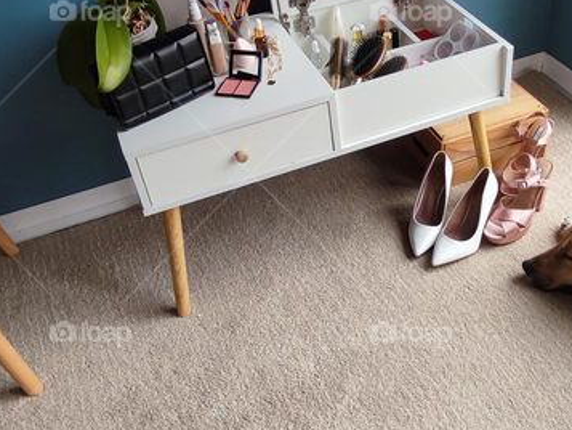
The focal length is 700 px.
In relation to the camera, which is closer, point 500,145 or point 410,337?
point 410,337

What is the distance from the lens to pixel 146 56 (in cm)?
137

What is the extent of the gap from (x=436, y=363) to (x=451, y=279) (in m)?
0.24

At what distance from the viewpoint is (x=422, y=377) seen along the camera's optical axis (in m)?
1.47

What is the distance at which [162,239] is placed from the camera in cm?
191

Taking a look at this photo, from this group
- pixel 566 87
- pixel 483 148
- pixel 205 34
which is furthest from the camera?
pixel 566 87

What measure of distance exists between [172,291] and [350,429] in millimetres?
585

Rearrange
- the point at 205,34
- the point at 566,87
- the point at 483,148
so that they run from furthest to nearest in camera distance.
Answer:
the point at 566,87
the point at 483,148
the point at 205,34

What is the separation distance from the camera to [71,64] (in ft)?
4.83

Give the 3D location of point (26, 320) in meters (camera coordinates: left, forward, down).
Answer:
(0.60, 1.75, 0.24)

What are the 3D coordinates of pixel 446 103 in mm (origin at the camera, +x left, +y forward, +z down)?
(-372, 1572, -256)

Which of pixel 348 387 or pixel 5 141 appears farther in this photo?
pixel 5 141

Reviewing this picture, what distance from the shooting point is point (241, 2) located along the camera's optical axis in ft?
5.24

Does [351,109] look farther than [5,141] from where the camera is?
No

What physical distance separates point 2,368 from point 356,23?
45.8 inches

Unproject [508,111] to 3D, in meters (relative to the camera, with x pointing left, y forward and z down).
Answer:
(-0.62, 1.86, -0.28)

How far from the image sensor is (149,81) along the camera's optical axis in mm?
1386

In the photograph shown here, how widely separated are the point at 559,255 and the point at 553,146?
629mm

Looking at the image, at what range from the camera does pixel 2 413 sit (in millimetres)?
1558

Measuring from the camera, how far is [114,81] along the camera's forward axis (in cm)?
133

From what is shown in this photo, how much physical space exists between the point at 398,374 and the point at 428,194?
1.74 feet

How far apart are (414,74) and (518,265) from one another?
0.54 metres

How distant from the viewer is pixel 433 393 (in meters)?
1.43
